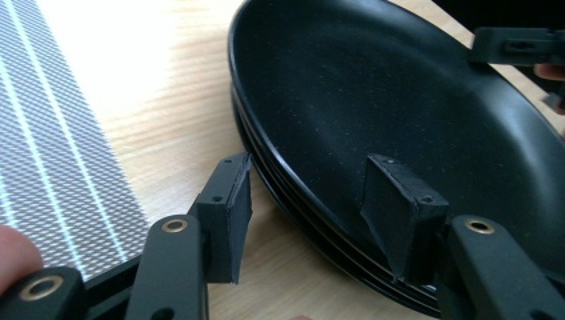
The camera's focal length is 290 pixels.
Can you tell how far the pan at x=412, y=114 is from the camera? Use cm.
The camera is 20.0 cm from the pan at x=412, y=114.

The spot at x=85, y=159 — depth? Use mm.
Roughly 121 mm.

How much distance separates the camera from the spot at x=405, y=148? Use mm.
Looks like 178 mm.

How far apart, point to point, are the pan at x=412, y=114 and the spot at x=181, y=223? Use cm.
It's about 17.9 cm.

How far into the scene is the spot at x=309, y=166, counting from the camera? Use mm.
It's about 124 mm away.

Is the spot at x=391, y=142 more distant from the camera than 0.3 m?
no

